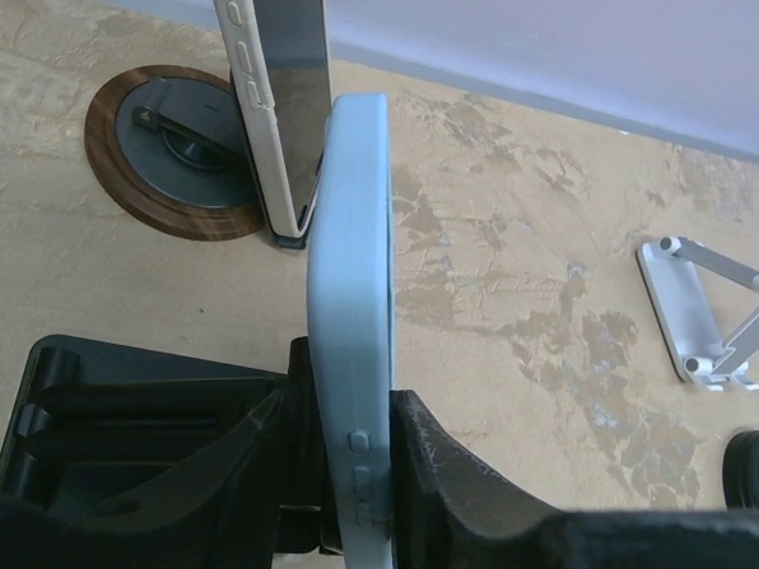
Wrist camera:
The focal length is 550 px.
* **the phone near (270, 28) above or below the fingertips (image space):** Above
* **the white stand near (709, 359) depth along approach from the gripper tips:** 15.0 cm
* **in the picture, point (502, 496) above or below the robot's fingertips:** Below
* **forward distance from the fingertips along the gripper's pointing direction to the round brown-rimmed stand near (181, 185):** 11.9 cm
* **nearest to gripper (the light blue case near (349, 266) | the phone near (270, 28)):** The light blue case
